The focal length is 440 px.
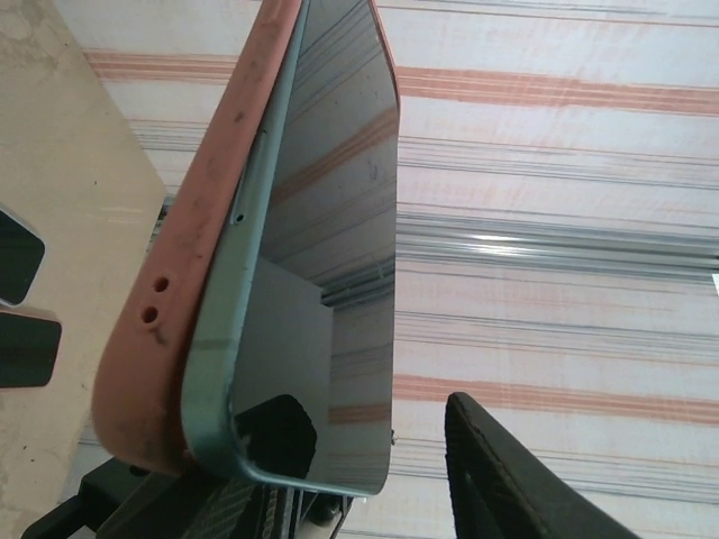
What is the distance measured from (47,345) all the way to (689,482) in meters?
0.829

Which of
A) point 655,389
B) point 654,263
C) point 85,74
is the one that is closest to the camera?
point 85,74

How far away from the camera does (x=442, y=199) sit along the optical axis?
0.683m

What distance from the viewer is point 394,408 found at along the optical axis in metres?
0.640

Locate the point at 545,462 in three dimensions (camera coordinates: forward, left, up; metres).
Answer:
(0.607, -0.266, -0.273)

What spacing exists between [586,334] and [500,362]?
15.3cm

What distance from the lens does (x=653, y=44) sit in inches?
17.15

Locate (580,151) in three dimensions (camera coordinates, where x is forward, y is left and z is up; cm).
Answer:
(57.0, -29.5, 15.2)

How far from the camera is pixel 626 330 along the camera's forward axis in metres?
0.696

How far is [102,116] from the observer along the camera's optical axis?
54.4cm

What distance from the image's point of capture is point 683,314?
27.91 inches

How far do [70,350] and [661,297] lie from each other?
34.47 inches

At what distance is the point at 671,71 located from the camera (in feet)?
1.508

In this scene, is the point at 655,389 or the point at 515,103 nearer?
the point at 515,103

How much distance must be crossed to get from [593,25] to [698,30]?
0.099 metres

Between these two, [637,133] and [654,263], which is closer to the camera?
[637,133]

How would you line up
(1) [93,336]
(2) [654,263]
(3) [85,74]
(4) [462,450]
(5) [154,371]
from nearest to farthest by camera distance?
1. (5) [154,371]
2. (4) [462,450]
3. (3) [85,74]
4. (1) [93,336]
5. (2) [654,263]

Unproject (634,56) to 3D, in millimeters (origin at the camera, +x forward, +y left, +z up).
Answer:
(449, -290, 218)

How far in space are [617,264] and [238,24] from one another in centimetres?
68.2

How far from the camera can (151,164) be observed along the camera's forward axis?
2.185ft

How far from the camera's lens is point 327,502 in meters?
0.141

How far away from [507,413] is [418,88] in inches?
18.35

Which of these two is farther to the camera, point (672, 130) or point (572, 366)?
point (572, 366)
